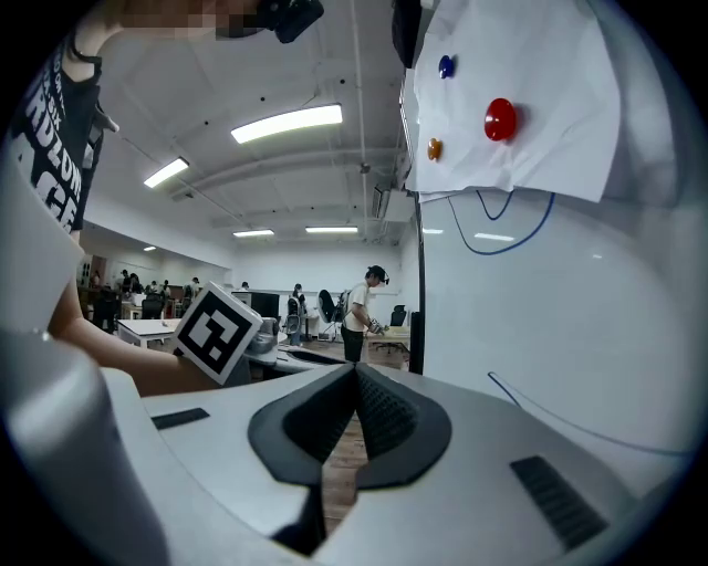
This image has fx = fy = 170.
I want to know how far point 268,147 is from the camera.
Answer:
2.06 m
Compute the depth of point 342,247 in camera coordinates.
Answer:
4.43 m
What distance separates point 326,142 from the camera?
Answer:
2.05 m
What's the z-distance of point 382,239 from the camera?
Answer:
4.35 m
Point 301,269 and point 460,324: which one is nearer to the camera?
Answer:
point 460,324
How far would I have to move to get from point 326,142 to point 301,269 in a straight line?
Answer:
3.14 m
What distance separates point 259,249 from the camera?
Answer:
4.54 m
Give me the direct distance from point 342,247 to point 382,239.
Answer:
1.08 m
